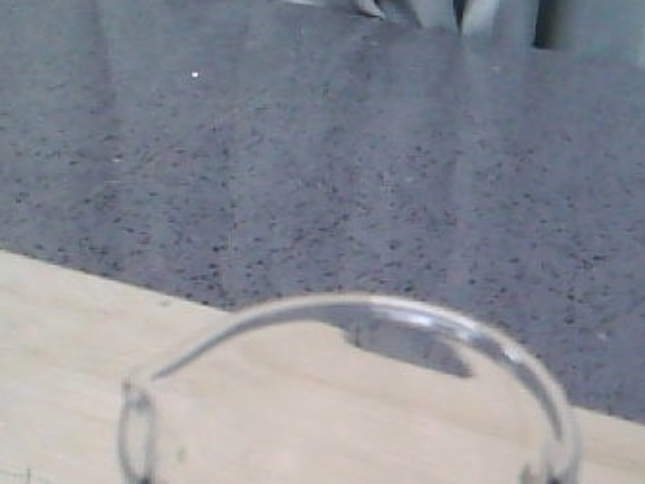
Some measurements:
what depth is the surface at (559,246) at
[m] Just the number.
0.301

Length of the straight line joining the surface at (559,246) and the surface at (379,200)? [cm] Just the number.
6.4

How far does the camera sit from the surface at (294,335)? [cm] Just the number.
11.8

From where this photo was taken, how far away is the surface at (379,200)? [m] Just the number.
0.326

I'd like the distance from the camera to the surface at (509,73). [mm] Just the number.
453

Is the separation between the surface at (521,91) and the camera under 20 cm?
No.

